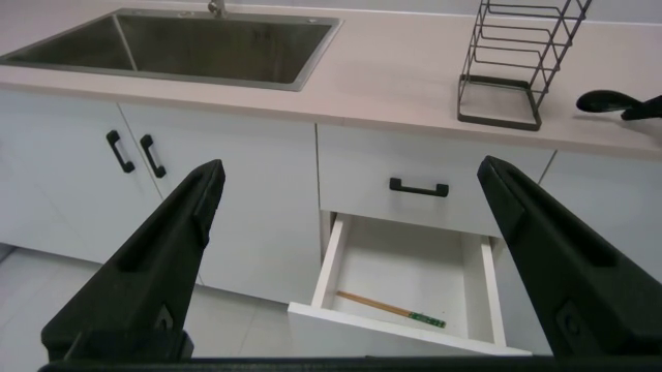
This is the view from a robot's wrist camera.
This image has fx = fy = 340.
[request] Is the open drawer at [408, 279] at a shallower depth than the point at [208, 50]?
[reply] Yes
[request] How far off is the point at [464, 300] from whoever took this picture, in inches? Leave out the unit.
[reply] 29.4
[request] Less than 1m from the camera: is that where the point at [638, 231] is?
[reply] Yes
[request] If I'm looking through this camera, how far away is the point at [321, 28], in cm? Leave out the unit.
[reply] 86.5
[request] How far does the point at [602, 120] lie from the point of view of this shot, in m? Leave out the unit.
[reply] 0.522
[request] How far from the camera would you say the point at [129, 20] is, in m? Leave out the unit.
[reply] 0.972
